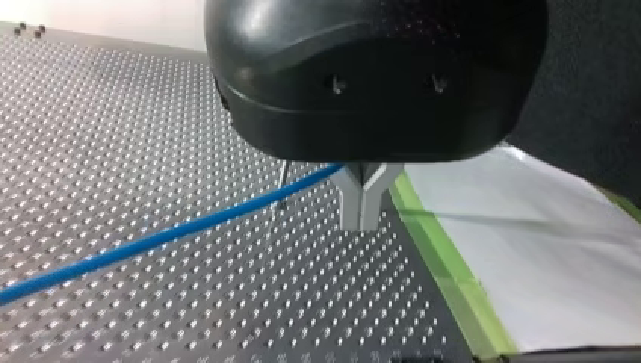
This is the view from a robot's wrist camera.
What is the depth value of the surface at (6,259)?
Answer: roughly 0.382 meters
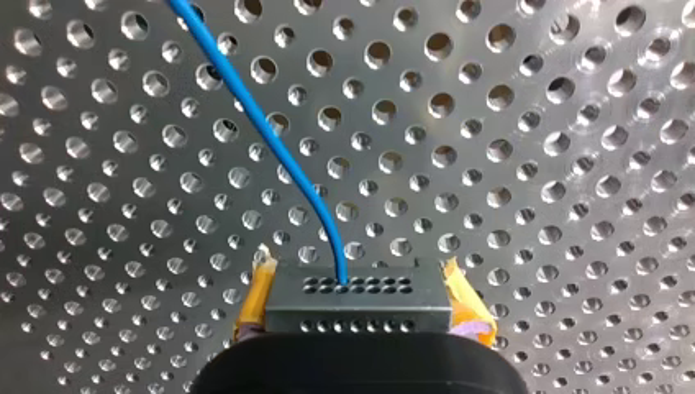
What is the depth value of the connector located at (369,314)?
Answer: roughly 0.108 meters
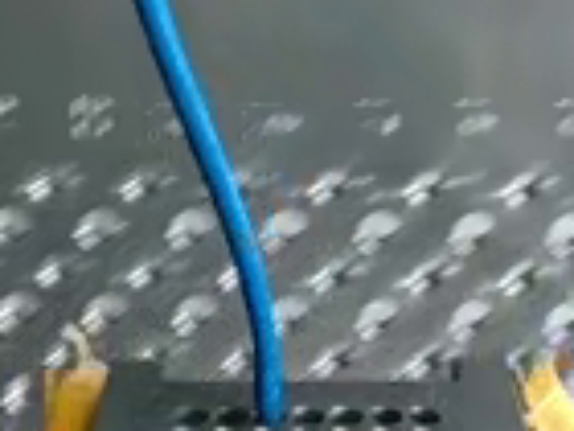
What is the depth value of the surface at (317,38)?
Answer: roughly 0.247 meters
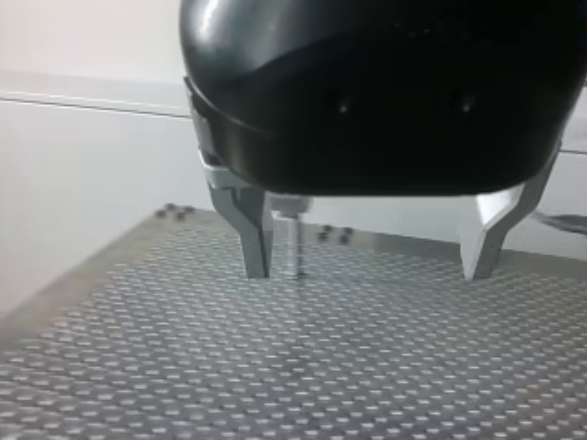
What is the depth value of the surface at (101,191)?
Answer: roughly 1.506 meters
